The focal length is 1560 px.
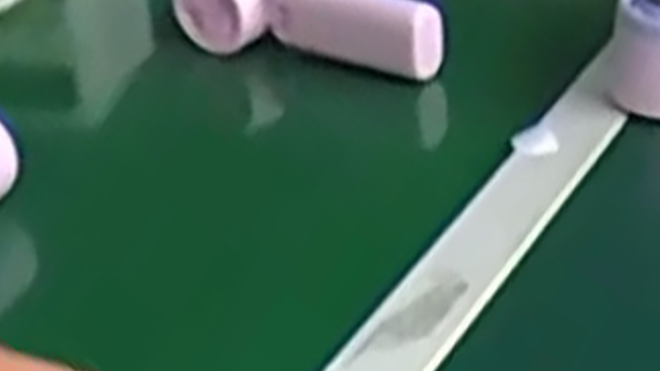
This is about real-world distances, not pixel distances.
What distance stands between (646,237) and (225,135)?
36.4cm

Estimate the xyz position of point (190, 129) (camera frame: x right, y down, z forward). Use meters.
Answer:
(-0.088, -0.036, 1.000)

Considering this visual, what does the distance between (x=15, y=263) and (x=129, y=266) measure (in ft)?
1.03

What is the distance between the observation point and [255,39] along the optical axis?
0.93m

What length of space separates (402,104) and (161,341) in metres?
0.31

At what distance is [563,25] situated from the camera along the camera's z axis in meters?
1.16

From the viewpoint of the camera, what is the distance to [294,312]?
106.4 cm

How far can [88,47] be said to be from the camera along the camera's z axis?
1216mm

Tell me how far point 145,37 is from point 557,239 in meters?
0.72

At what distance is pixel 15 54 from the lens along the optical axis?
1220 mm

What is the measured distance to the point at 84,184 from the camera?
1.10 meters

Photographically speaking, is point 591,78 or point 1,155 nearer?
point 1,155

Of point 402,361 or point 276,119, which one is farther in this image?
point 276,119

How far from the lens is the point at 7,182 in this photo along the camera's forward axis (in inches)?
29.65

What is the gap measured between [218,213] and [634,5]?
0.35 m

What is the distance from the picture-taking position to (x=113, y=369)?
1157 mm

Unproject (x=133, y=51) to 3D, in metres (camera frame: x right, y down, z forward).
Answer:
(-0.162, -0.111, 1.304)

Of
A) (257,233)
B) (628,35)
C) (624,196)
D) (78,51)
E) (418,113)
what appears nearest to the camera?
(624,196)

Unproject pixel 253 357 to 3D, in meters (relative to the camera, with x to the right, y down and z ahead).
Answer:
(-0.053, 0.120, 1.102)

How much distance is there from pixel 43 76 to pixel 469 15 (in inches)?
13.03

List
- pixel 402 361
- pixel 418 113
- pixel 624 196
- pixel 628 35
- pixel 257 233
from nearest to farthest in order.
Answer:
pixel 402 361 → pixel 624 196 → pixel 628 35 → pixel 418 113 → pixel 257 233

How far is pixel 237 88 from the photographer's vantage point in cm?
94.9

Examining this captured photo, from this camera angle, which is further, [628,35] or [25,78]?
[25,78]
